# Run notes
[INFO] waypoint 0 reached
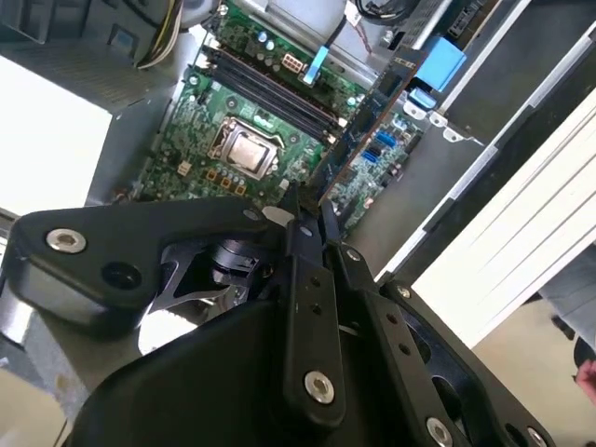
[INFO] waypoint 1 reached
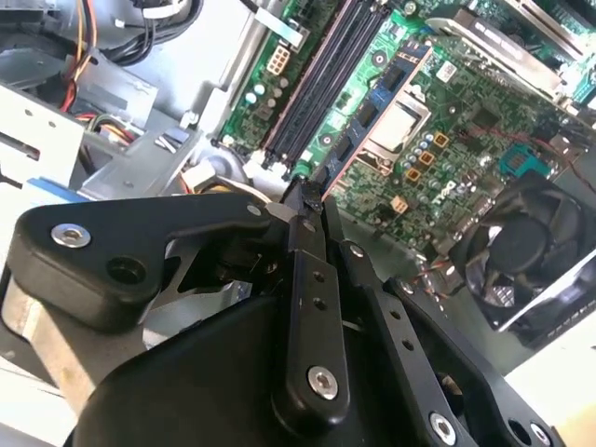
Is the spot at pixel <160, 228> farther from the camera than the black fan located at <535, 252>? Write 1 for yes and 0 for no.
0

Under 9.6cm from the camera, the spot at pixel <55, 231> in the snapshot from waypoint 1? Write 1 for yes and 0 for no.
1

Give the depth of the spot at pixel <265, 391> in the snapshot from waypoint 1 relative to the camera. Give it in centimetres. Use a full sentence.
The camera sees the spot at pixel <265, 391> in the snapshot from waypoint 1 at a depth of 6.5cm.

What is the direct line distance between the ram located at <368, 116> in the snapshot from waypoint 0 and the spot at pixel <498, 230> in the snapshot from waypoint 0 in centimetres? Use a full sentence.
The direct distance between the ram located at <368, 116> in the snapshot from waypoint 0 and the spot at pixel <498, 230> in the snapshot from waypoint 0 works out to 40.6cm.

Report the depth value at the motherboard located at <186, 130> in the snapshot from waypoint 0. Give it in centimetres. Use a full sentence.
The camera depth at the motherboard located at <186, 130> in the snapshot from waypoint 0 is 40.2cm.

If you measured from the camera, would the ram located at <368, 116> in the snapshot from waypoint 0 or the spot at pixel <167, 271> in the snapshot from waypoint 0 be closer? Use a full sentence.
Of the ram located at <368, 116> in the snapshot from waypoint 0 and the spot at pixel <167, 271> in the snapshot from waypoint 0, nearest the camera position is the spot at pixel <167, 271> in the snapshot from waypoint 0.

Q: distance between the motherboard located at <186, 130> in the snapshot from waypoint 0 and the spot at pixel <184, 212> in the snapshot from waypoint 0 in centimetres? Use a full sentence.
The estimated distance from the spot at pixel <184, 212> in the snapshot from waypoint 0 to the motherboard located at <186, 130> in the snapshot from waypoint 0 is 33.6cm.

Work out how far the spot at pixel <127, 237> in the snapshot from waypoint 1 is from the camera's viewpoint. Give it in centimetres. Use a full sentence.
The depth of the spot at pixel <127, 237> in the snapshot from waypoint 1 is 7.6cm.

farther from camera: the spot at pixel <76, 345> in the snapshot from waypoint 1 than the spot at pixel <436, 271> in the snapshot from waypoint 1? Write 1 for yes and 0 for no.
0

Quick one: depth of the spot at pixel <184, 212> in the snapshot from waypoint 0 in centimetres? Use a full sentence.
The spot at pixel <184, 212> in the snapshot from waypoint 0 is at a depth of 9.5cm.

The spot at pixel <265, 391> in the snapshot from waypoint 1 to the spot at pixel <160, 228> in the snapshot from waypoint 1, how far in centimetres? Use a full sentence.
A straight line from the spot at pixel <265, 391> in the snapshot from waypoint 1 to the spot at pixel <160, 228> in the snapshot from waypoint 1 would be 4.3cm long.

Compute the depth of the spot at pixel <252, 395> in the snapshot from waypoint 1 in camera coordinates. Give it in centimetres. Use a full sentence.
The spot at pixel <252, 395> in the snapshot from waypoint 1 is at a depth of 6.3cm.

